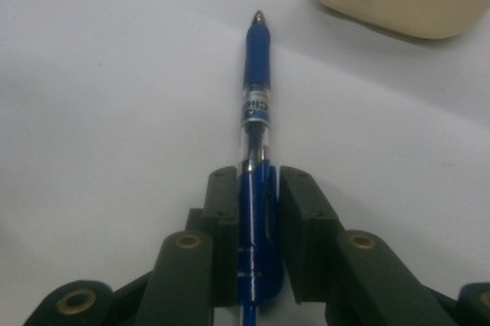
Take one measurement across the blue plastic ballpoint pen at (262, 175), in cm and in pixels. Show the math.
True size ~ 1.1 cm
Edge pixels: (240, 175), (275, 175)
Size in pixels = 275 - 240 = 35 px
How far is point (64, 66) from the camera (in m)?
0.158
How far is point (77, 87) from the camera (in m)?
0.150
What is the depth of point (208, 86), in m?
0.145
